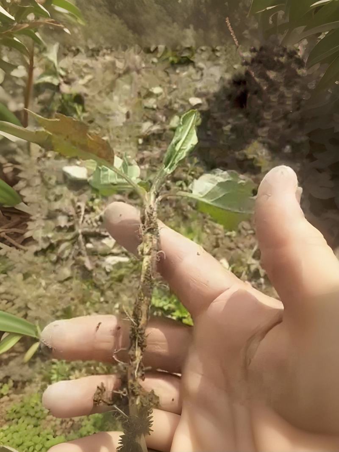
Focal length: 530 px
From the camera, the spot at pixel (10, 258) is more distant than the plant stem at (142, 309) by 0.08 meters.
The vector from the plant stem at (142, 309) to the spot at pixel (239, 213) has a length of 0.07 meters.
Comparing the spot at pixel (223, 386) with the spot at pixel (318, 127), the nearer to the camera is the spot at pixel (223, 386).
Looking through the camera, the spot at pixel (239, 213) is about 0.28 meters away.
